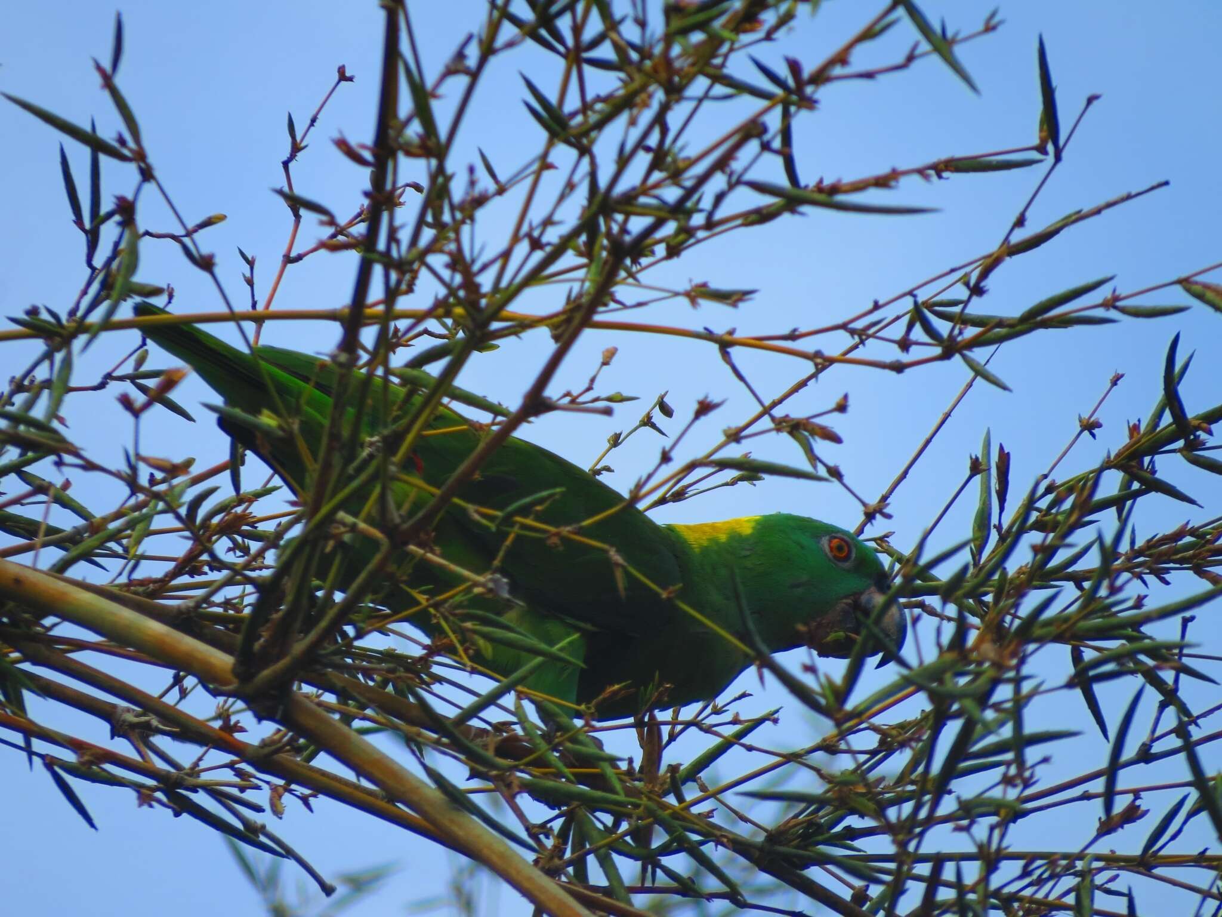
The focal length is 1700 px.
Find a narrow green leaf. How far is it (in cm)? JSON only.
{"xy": [829, 200], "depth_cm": 65.9}
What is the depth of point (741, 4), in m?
0.652
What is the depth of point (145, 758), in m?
0.830
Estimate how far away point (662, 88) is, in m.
0.653
